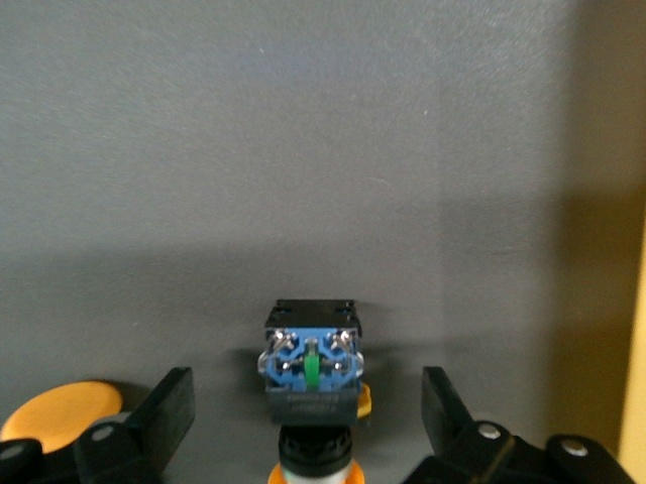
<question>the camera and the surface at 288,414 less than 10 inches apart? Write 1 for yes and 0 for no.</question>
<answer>1</answer>
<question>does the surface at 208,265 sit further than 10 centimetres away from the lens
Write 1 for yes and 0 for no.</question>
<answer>1</answer>
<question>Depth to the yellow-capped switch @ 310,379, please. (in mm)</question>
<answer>Estimated at 138 millimetres.</answer>
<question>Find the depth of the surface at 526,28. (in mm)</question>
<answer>Roughly 136 millimetres from the viewpoint.</answer>
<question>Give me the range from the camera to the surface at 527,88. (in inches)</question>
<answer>About 5.5 inches from the camera.</answer>
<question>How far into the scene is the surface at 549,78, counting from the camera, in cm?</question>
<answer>Around 13.9 centimetres.</answer>
